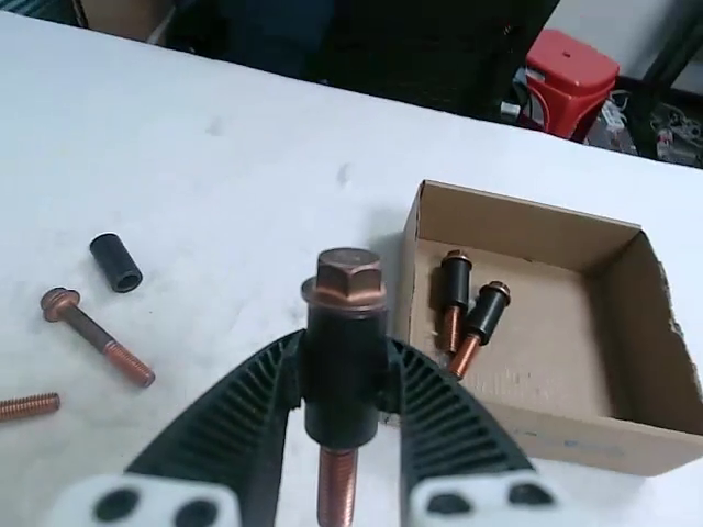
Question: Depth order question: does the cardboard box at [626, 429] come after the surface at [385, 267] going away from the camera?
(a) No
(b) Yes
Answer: (a) No

